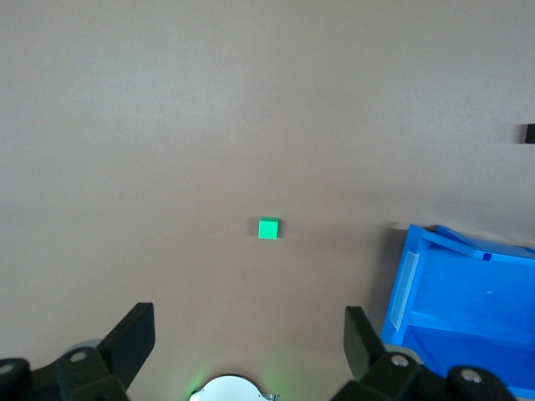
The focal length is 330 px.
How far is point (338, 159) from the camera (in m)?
0.616
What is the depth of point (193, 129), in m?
0.614
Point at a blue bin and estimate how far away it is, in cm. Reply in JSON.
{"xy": [461, 308], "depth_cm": 65.8}
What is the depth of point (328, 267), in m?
0.659
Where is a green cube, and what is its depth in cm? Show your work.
Pixel: (268, 225)
Edge pixels: (267, 239), (269, 217)
Span in pixels = √((269 - 267)² + (239 - 217)²) = 22 px
True span ≈ 4.2 cm
Distance = focal length · true span / span in pixels = 330 · 4.2 / 22 = 63.0 cm
